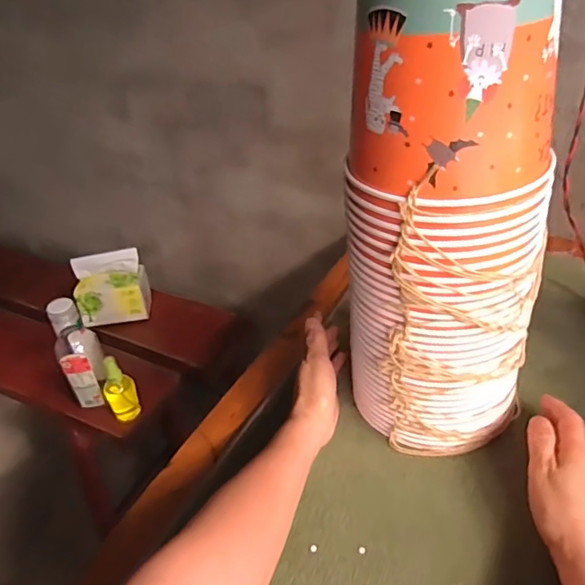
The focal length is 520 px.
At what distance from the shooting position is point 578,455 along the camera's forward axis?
419 millimetres

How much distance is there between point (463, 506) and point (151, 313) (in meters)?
0.799

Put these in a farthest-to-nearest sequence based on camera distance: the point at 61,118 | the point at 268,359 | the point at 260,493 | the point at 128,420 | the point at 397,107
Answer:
the point at 61,118
the point at 128,420
the point at 268,359
the point at 260,493
the point at 397,107

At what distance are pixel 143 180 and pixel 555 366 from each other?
3.233ft

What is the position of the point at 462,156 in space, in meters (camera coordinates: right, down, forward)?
(0.113, -0.090, 0.348)

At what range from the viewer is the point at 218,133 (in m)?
1.035

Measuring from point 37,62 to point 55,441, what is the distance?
92.4cm

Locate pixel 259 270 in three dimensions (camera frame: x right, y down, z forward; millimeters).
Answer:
(-77, -52, 1223)

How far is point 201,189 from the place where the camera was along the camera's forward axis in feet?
3.813

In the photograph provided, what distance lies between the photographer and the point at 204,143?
107.3 centimetres

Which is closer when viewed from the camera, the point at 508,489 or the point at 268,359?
the point at 508,489

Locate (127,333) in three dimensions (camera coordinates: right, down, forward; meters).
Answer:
(-0.339, 0.085, 1.074)

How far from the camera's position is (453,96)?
330mm

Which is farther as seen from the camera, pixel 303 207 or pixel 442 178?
pixel 303 207

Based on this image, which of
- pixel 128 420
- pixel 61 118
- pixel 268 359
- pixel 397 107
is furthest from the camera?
pixel 61 118

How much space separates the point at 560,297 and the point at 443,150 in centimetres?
42.2

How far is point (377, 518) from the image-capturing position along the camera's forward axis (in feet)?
1.499

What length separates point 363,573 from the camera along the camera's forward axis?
42.0 cm

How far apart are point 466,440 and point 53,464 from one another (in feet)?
3.773

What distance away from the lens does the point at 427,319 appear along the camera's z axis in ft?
1.378

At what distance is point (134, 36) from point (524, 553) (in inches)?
38.94

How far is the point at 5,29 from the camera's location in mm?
1169
